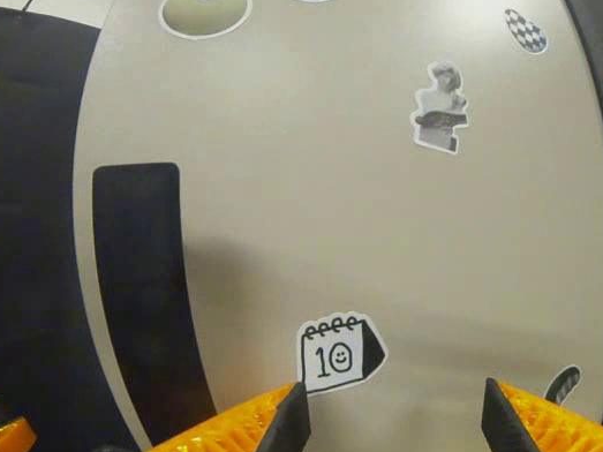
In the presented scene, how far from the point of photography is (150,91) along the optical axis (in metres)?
0.131

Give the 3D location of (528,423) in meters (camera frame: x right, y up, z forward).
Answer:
(0.069, -0.074, 0.085)

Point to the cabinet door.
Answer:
[344, 215]

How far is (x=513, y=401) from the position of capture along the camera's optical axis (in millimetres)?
101

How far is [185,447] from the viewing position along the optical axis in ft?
0.290

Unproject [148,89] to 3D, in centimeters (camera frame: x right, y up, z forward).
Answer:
(-6.5, 6.1, 13.0)

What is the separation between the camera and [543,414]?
0.086 m

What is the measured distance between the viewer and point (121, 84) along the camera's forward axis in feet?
0.417

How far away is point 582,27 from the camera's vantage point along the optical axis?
19.3cm

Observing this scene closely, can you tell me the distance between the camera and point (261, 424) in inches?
4.25

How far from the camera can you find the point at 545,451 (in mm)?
67
